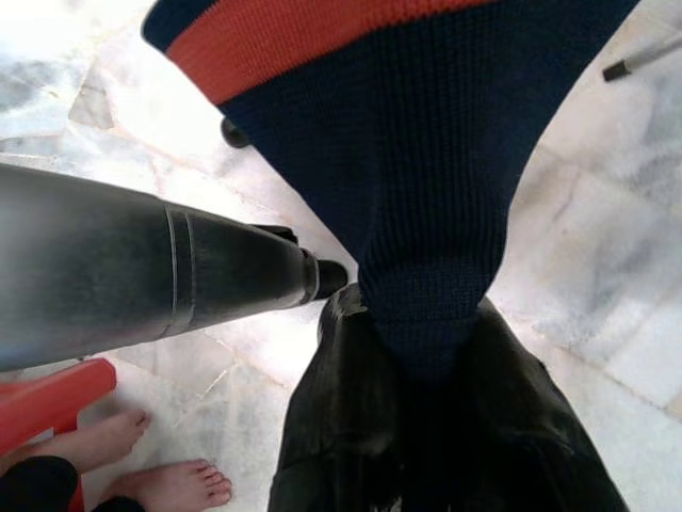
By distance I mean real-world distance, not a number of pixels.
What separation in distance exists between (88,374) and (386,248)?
868 millimetres

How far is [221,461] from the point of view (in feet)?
2.562

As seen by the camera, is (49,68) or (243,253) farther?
(49,68)

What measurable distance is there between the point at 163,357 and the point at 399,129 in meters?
0.850

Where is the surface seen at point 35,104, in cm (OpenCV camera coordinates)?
(-60.2, -28.4, 83.5)

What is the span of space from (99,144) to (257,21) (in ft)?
2.942

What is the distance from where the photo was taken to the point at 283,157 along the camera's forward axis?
0.237 ft

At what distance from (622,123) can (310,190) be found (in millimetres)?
835

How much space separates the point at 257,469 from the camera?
771 mm

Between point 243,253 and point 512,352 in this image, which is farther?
point 243,253

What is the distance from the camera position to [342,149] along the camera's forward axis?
0.065 m

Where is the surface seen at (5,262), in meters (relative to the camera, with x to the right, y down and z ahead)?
(-0.121, 0.005, 0.153)

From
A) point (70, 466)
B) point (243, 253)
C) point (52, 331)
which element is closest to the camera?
point (52, 331)

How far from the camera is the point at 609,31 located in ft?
0.247

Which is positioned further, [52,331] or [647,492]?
[647,492]

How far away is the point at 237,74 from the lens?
69mm

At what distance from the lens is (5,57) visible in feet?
2.770

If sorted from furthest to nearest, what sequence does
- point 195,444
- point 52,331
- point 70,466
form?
point 195,444 → point 70,466 → point 52,331

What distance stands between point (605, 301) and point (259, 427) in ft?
2.097

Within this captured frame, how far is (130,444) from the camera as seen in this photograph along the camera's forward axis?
2.382 ft

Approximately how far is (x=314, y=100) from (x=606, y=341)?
31.90 inches

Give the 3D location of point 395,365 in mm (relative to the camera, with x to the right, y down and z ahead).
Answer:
(8, 17, 62)

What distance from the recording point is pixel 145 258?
0.654 ft
